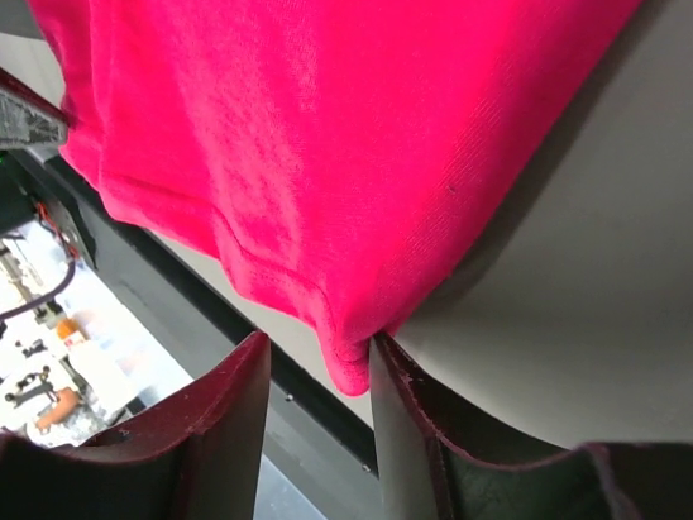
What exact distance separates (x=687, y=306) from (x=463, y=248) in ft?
0.14

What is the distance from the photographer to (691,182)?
0.245 feet

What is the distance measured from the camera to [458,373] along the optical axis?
14.3cm

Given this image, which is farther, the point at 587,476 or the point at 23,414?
the point at 23,414

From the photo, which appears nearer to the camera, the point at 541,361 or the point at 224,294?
the point at 541,361

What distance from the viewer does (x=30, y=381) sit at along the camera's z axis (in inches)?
107.09

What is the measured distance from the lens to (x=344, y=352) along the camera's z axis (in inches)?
5.88

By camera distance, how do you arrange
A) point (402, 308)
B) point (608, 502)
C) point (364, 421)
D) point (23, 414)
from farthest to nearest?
point (23, 414) > point (364, 421) > point (402, 308) > point (608, 502)

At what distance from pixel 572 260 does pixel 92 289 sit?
1.750 ft

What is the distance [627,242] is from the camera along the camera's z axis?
0.09 metres

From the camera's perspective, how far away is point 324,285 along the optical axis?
147 millimetres

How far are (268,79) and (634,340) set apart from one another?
3.86 inches

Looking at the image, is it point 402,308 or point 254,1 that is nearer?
point 254,1

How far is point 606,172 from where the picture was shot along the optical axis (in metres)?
0.08

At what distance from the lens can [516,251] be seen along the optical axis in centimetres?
10.4

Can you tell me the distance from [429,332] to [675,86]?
0.287 feet

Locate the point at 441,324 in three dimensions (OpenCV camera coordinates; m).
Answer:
(0.026, 0.018, 0.136)

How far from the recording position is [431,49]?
0.287 feet

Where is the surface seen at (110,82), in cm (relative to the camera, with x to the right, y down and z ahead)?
(-7.6, -5.7, 15.9)

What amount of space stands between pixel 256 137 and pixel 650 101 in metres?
0.09

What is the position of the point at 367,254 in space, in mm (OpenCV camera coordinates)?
(5, -1, 127)

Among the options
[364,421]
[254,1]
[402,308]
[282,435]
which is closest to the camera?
[254,1]

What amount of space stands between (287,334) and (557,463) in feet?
0.60
